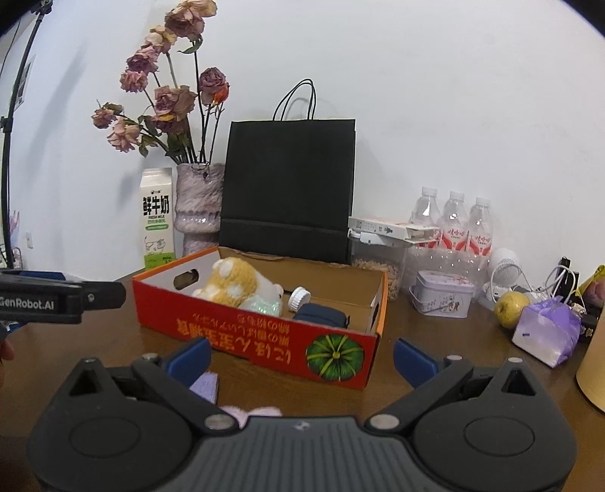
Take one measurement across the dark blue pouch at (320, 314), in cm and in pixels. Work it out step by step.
Physical size: about 7.3 cm
Endpoints: (297, 310), (349, 320)
Size in the image = sqrt((349 - 297)^2 + (320 - 310)^2) = 53 px
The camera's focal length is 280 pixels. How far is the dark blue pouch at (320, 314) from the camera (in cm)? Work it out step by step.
Distance = focal length * physical size / size in the image = 280 * 7.3 / 53 = 38.6 cm
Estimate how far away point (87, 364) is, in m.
0.068
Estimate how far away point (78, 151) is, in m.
0.728
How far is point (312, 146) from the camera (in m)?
0.459
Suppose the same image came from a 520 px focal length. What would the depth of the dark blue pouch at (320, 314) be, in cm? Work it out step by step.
Distance = focal length * physical size / size in the image = 520 * 7.3 / 53 = 71.6 cm
